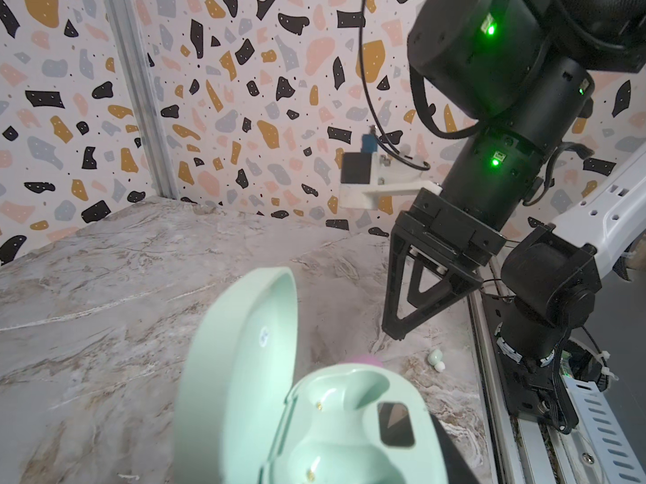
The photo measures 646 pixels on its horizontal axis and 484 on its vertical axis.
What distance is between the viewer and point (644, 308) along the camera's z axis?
432mm

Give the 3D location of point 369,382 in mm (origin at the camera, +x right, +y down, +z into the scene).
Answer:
(14, 38, 83)

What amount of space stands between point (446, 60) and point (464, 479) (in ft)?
0.574

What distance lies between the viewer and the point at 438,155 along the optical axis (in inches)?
23.79

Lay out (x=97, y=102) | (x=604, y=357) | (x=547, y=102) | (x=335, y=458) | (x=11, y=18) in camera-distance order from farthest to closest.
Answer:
(x=97, y=102) > (x=11, y=18) > (x=604, y=357) > (x=547, y=102) > (x=335, y=458)

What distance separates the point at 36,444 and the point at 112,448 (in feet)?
0.218

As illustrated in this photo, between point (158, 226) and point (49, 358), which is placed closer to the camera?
point (49, 358)

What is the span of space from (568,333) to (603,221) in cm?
12.7

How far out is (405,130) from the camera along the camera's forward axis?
1.988 ft

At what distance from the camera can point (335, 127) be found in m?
0.646

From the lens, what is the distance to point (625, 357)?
35.1 centimetres

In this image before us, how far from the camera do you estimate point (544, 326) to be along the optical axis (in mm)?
310

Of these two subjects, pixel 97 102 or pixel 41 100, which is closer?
pixel 41 100

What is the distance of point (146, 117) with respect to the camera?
72.7 centimetres

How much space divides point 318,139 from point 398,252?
1.679 ft

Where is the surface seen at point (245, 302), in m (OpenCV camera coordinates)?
(-0.017, 0.013, 0.067)

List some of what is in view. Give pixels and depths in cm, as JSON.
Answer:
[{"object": "open mint case", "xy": [348, 445], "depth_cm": 6.6}]

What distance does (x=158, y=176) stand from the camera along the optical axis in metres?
0.788
